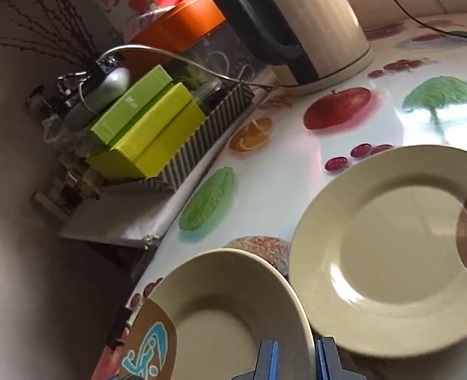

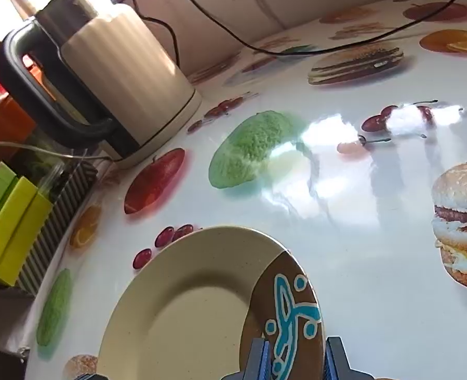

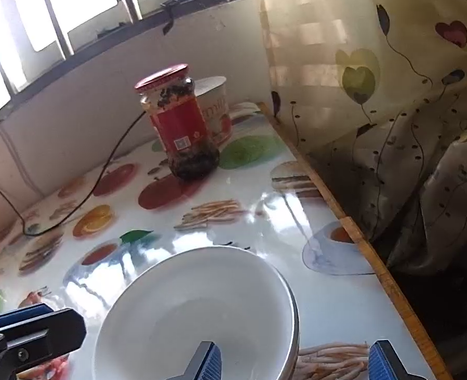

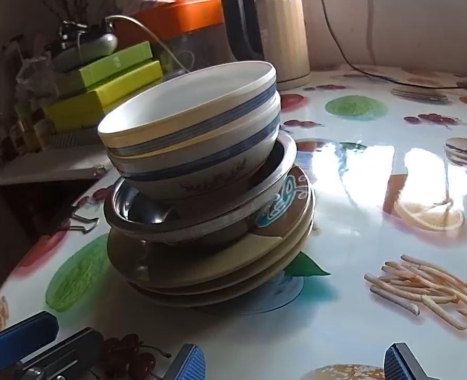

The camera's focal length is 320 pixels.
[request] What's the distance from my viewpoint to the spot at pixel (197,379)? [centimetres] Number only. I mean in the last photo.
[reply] 10.1
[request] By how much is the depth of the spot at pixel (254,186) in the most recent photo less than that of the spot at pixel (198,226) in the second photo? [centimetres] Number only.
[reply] 4.2
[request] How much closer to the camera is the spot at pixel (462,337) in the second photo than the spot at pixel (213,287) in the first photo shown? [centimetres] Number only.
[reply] 8.5
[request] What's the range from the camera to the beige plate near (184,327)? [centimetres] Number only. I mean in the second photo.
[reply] 15.5
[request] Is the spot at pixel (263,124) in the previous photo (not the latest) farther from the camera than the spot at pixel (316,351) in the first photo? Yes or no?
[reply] yes
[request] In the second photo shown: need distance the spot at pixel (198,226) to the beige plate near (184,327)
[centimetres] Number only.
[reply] 8.4
